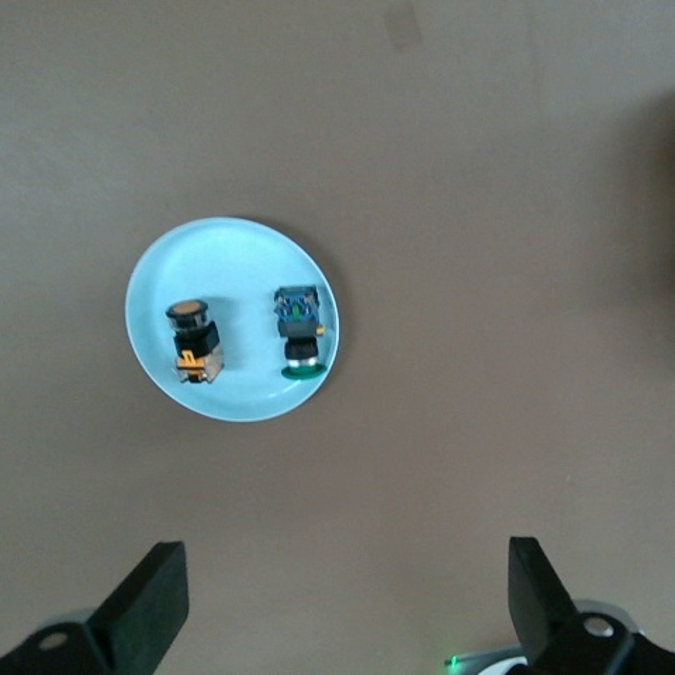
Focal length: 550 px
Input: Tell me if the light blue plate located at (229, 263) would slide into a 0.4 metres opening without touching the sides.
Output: Yep.
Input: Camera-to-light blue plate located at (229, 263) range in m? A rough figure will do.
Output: About 0.47 metres.
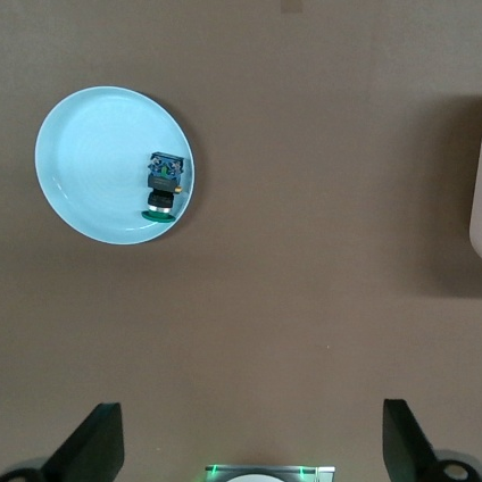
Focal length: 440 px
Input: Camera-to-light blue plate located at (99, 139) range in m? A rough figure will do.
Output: About 0.52 metres.
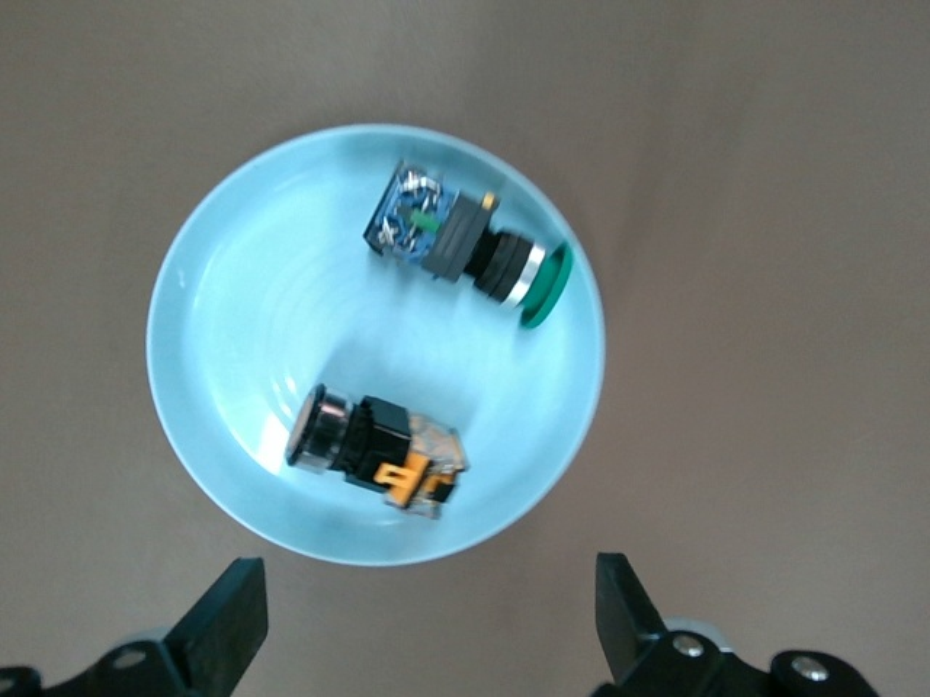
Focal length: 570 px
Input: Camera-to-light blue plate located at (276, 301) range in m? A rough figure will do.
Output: About 0.24 metres.
